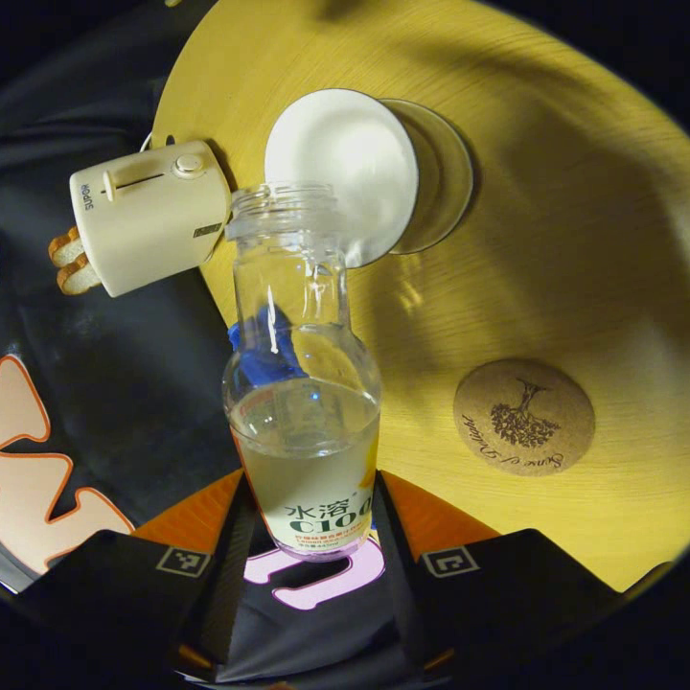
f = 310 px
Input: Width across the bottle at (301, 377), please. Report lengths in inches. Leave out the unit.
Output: 2.1
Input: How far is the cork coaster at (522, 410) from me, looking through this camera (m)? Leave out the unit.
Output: 0.145
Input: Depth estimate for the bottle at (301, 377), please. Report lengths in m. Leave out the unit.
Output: 0.093
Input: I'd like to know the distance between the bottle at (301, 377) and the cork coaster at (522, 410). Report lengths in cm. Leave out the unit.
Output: 13.7
